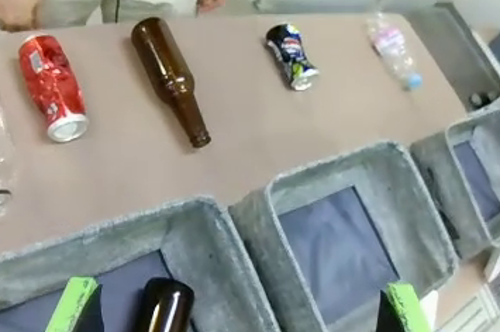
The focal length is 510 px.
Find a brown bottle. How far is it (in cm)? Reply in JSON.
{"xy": [169, 75], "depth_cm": 66.1}
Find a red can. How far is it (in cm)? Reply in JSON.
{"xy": [54, 89], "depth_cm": 56.9}
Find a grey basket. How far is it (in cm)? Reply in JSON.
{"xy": [348, 224], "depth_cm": 72.2}
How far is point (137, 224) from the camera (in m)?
0.49
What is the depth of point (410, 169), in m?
0.70
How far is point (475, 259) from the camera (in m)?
0.83
